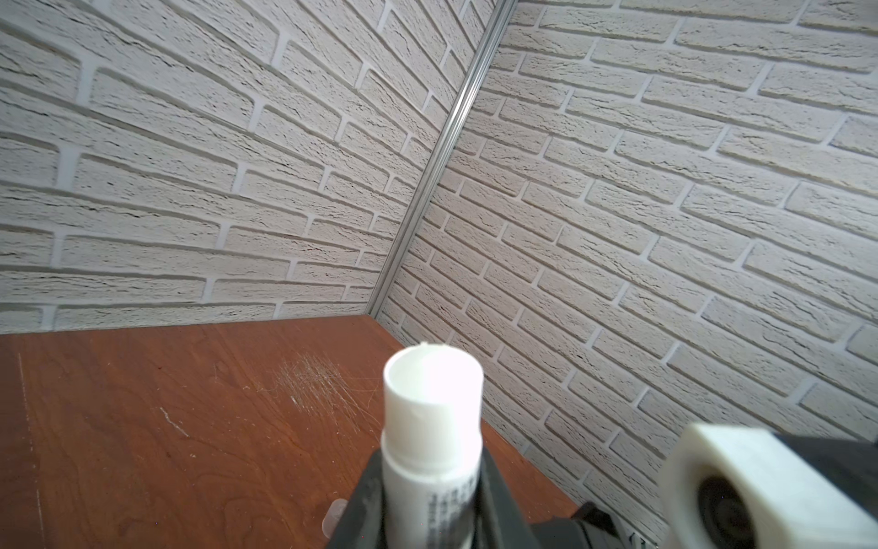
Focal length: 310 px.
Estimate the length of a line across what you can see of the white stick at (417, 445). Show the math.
Physical size ≈ 2.5 cm
Opposite edges: (380, 445), (482, 446)
Size in pixels = √((482 - 380)² + (446 - 445)²) = 102 px
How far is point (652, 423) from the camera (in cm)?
55.9
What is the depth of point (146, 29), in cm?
34.7
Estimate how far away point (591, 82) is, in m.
0.616
